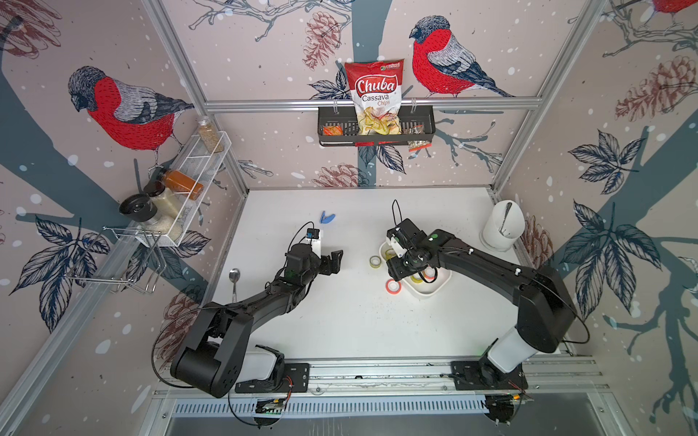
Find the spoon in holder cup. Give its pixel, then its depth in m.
(508, 208), 0.964 m
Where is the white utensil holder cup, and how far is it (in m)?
(504, 226), 0.976 m
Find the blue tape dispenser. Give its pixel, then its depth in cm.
(325, 219), 109.2 cm
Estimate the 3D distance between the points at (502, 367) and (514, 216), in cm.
52.7
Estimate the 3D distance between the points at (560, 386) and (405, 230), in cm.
62.0
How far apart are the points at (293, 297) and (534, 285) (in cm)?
51.8
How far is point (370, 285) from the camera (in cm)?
92.7
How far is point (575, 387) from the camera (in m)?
0.731
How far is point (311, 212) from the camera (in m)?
1.135
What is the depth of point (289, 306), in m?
0.642
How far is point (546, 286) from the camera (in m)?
0.452
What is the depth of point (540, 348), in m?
0.460
